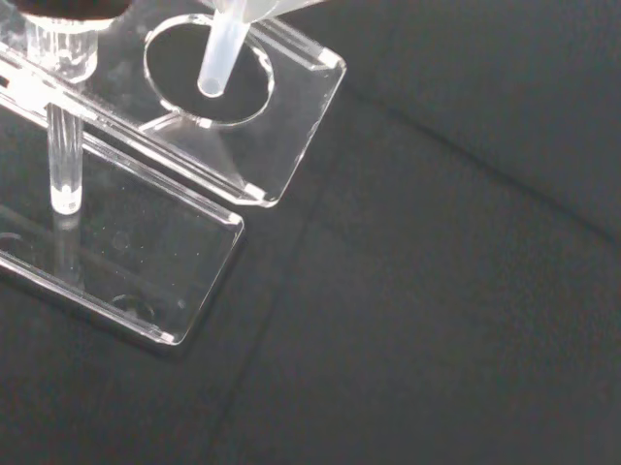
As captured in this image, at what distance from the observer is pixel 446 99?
51.6cm

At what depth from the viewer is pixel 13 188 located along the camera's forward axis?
352 millimetres

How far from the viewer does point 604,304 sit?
49.6 centimetres

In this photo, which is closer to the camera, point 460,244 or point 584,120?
point 460,244

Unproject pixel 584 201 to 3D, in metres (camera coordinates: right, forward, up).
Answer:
(0.242, 0.533, 0.029)

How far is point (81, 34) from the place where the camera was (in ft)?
0.637

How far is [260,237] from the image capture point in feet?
1.315

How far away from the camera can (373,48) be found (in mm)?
505

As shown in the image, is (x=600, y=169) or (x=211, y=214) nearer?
(x=211, y=214)

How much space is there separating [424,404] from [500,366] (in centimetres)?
7.2

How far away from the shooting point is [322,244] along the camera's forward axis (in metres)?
0.417

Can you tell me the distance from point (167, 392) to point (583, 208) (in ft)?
1.278

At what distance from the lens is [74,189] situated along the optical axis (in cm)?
33.3

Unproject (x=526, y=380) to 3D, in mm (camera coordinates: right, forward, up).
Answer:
(156, 439, -108)

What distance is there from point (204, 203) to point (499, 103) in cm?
29.7

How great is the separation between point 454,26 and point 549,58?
0.109 m

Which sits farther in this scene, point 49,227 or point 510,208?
point 510,208

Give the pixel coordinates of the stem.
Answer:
[221,58]
